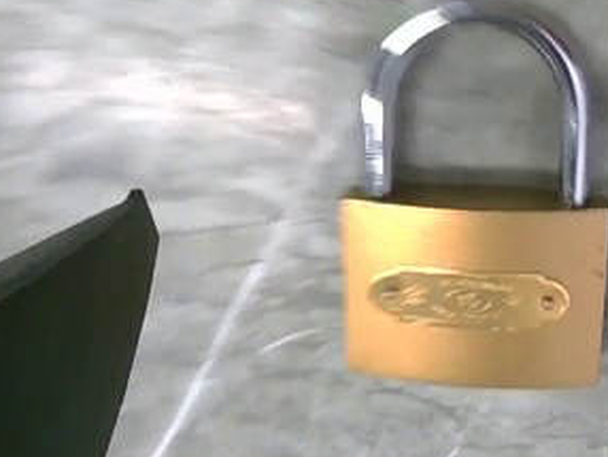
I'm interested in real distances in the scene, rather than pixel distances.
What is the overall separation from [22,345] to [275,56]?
0.12 m

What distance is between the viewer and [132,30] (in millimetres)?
219

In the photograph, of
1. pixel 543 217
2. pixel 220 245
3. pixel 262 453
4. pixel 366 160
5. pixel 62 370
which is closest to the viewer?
pixel 62 370

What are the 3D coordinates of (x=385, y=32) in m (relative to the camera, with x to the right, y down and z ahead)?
(0.020, -0.049, 0.203)

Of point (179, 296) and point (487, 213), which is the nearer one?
point (487, 213)

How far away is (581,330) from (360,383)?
0.223ft

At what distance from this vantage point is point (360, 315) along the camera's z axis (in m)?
0.22

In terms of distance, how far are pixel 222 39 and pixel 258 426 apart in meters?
0.12

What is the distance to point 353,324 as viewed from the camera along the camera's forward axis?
223 mm

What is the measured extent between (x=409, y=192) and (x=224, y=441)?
10.2 centimetres

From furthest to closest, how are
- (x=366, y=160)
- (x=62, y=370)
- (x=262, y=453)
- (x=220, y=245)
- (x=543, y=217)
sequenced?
(x=262, y=453) > (x=220, y=245) > (x=366, y=160) > (x=543, y=217) > (x=62, y=370)

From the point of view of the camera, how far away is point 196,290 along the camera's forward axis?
0.807 ft

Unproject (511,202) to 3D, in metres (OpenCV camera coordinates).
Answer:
(0.051, -0.006, 0.203)

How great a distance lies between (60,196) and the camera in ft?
0.80

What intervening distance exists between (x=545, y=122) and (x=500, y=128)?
0.037 ft

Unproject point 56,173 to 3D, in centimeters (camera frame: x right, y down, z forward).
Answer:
(-6.7, -1.6, 24.1)

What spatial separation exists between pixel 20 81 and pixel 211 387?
10.2cm

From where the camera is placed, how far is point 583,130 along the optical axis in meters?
0.20

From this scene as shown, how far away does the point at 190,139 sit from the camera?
8.95 inches

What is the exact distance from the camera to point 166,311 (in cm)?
25.1

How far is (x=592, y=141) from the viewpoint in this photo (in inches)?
7.98

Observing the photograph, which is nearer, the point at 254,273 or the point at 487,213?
the point at 487,213

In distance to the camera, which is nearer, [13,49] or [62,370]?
[62,370]
